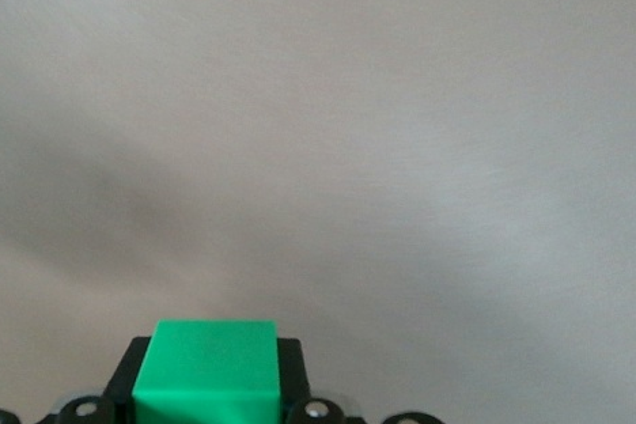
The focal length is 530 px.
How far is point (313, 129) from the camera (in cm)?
21.6
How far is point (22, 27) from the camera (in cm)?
20.4
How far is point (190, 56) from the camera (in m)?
0.209
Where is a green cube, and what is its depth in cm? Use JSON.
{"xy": [207, 393], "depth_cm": 12.3}
